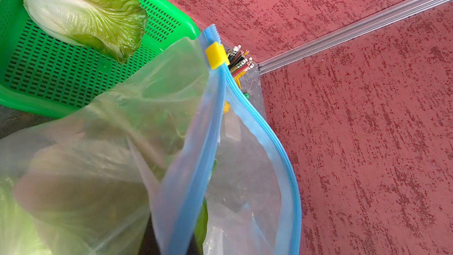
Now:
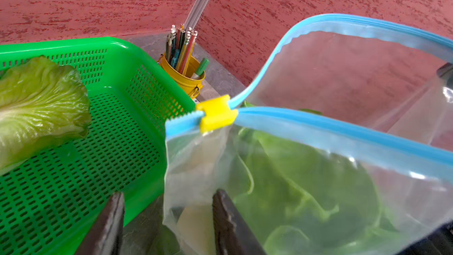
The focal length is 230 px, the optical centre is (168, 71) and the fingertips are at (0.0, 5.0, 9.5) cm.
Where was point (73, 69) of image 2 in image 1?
[145, 15]
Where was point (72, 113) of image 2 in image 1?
[124, 41]
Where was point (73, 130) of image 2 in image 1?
[117, 52]
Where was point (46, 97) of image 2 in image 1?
[117, 17]
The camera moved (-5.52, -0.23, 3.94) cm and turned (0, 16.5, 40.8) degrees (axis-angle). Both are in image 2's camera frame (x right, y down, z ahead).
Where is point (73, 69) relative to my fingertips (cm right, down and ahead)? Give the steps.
Match in image 1: (145, 15)
Lens distortion: small, but non-square pixels can throw off triangulation
Depth ≈ 31.5 cm
Right of the camera = (x - centre x) · depth / focal length = (73 - 168) · 31.5 / 230 = -13.0 cm
Down from the camera = (y - centre y) · depth / focal length = (69 - 71) · 31.5 / 230 = -0.3 cm
Offset = (right, down, depth) - fingertips = (-13.0, -0.3, 31.5) - (0.0, 5.0, 9.5) = (-13.0, -5.3, 22.0) cm
Would the fingertips close on that exact spot? no
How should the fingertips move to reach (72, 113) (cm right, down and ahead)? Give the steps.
Match in image 1: (124, 41)
Lens distortion: small
With the camera's turn undone = (124, 41) rotated by (0, -16.5, -40.8) degrees = (45, 102)
Parallax in x = 45 - 72 = -27 px
Pixels from centre = 45 - 168 = -123 px
Depth = (focal length · move right - pixels from centre · move ahead) / parallax = (230 · (-5.52) - (-123) · 3.94) / (-27) = (-1269.6 - (-484.62)) / (-27) = -784.98 / (-27) = 29.1 cm
Right of the camera ≈ -12.1 cm
Down from the camera ≈ 5.0 cm
Offset = (right, down, depth) - fingertips = (-12.1, 5.0, 29.1) - (0.0, 5.0, 9.5) = (-12.1, 0.0, 19.6) cm
Would the fingertips close on that exact spot? no
